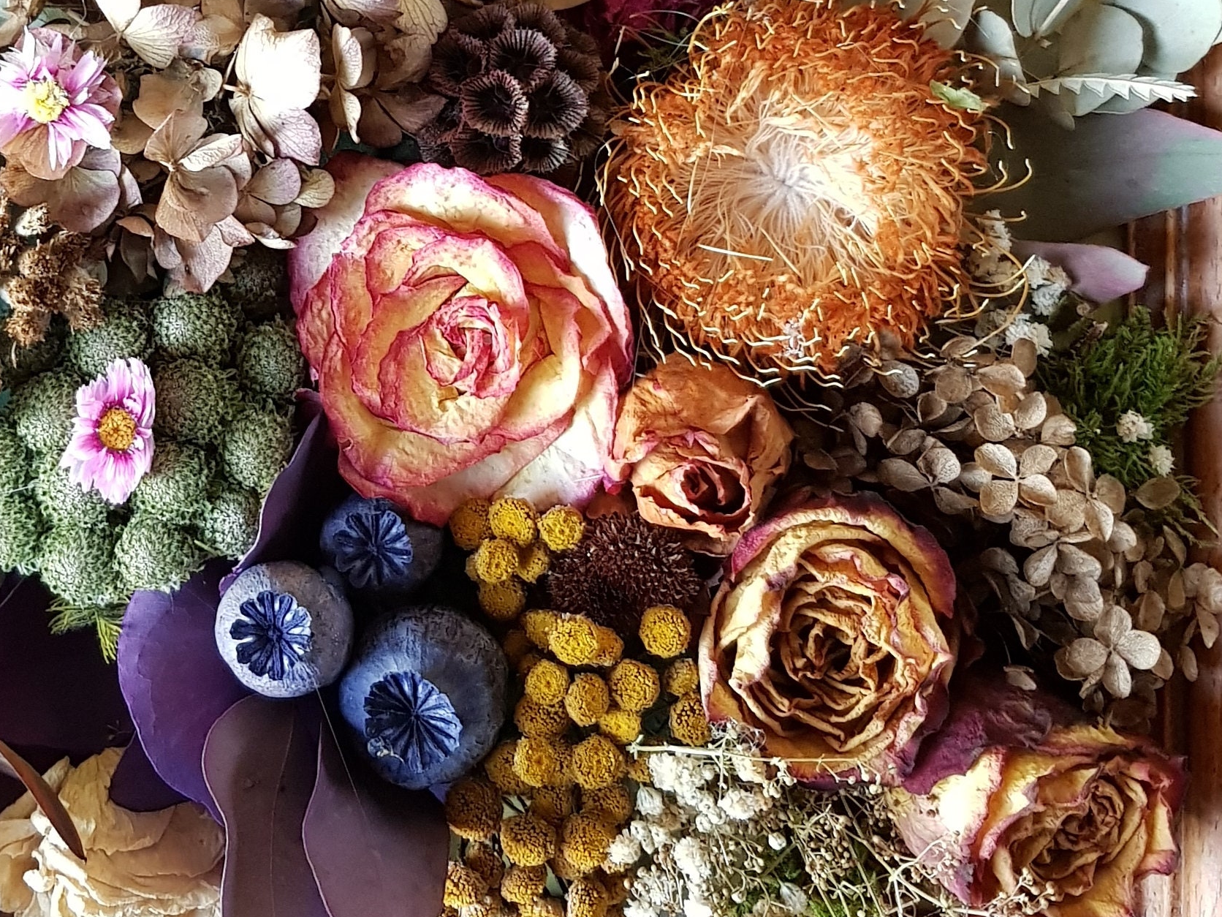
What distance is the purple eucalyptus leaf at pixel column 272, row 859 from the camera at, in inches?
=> 11.5 inches
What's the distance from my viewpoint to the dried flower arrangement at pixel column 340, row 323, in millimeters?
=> 293 millimeters
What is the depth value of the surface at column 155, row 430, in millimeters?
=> 292 millimeters
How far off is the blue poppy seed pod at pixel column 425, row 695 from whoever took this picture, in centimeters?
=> 28.7 centimeters
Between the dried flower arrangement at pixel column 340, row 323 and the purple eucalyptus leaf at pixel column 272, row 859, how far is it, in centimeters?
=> 9.1 centimeters
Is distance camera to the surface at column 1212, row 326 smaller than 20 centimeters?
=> no
